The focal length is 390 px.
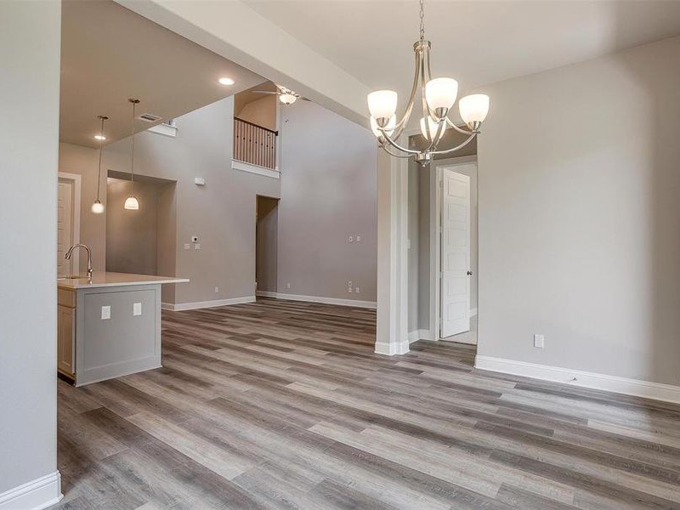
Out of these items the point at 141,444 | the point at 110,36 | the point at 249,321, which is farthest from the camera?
the point at 249,321

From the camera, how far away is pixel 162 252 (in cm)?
772

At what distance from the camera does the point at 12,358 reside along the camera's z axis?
165cm

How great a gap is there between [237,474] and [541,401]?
2.39 m

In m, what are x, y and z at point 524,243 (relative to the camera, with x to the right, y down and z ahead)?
(1.76, -0.11, 3.82)

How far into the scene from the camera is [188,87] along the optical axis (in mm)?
4147

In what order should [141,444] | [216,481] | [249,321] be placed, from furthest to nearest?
[249,321]
[141,444]
[216,481]

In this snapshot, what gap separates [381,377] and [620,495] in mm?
2006

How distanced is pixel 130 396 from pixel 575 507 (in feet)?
10.1

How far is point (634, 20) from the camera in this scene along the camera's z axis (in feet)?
9.63

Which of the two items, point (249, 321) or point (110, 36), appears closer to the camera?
point (110, 36)

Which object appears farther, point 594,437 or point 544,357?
point 544,357

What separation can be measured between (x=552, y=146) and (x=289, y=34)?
2.52m

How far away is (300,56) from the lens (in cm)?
325

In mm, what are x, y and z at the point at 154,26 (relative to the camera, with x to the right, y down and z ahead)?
(-1435, -1761, 2981)

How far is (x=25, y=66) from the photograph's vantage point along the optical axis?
5.49 feet

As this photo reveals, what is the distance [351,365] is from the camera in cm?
408

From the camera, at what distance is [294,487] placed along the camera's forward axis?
76.8 inches

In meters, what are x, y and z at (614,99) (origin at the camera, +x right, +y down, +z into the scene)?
(2.32, -1.32, 3.41)

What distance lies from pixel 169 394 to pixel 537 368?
3.29 meters

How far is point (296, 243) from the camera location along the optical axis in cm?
937

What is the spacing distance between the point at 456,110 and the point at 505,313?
2.24 meters

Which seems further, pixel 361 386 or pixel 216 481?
pixel 361 386
